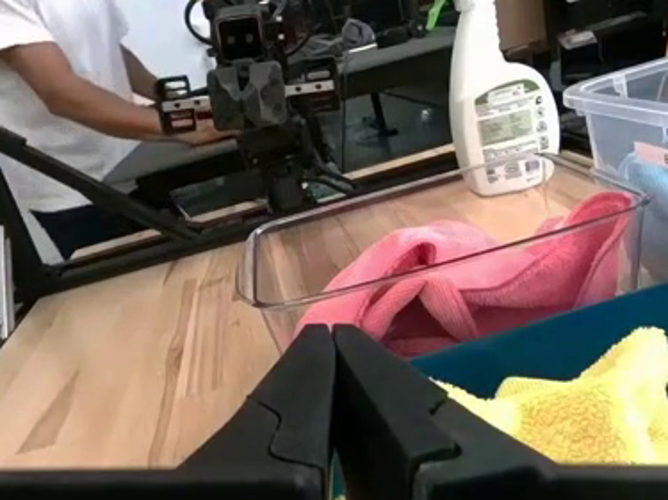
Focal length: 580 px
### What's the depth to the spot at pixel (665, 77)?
42.8 cm

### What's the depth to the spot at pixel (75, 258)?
80.5 cm

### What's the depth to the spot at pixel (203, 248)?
75.6 cm

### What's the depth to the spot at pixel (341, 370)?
8.8 cm

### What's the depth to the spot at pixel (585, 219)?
34.1 cm

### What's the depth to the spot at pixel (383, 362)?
8.9 cm

